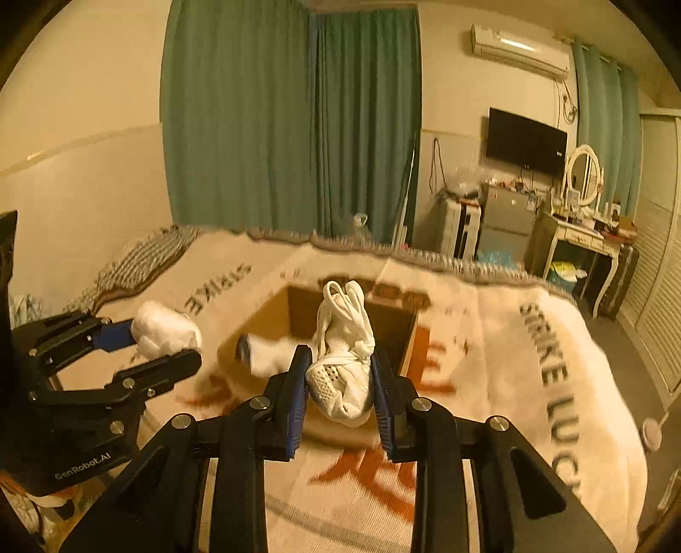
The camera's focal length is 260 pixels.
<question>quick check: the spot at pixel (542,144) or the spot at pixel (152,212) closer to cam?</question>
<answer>the spot at pixel (152,212)</answer>
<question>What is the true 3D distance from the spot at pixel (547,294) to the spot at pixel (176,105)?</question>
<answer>approx. 60.5 in</answer>
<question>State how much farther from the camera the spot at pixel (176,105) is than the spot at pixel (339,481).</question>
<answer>approx. 21.6 in</answer>
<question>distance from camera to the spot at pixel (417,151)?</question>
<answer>approx. 74.5 in</answer>
